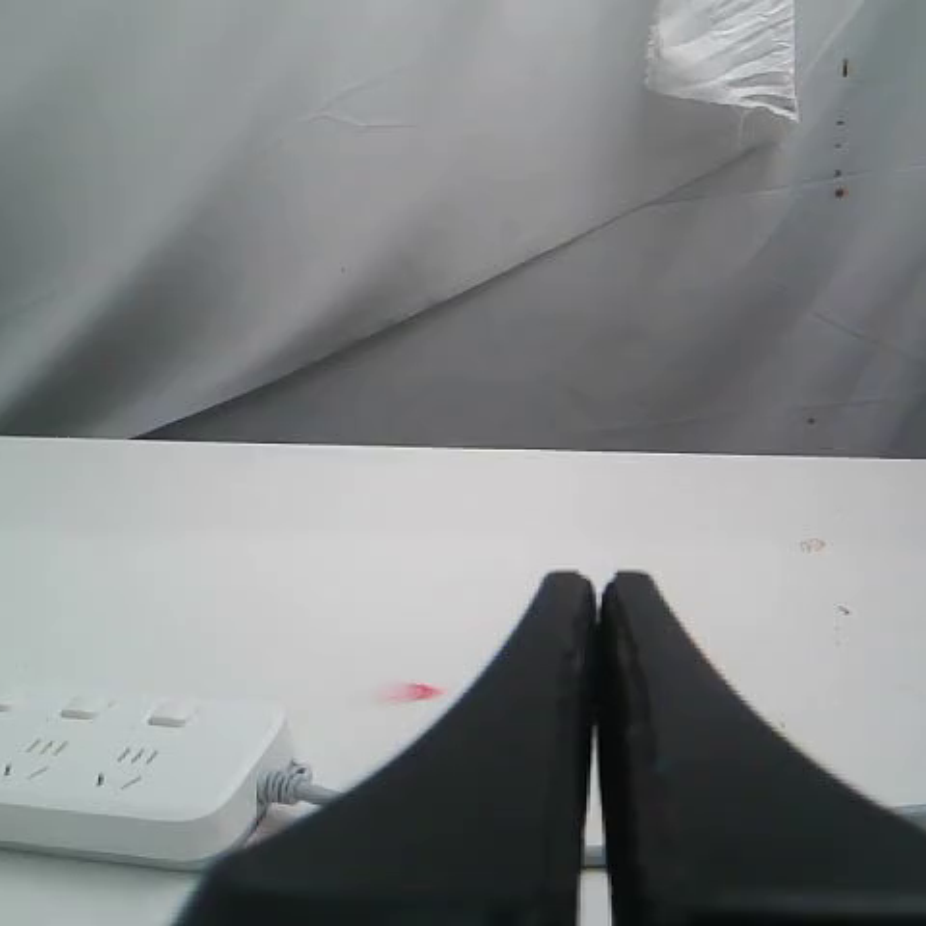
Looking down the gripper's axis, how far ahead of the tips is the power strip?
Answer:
8.2 inches
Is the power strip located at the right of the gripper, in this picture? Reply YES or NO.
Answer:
NO
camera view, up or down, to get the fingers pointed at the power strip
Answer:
down
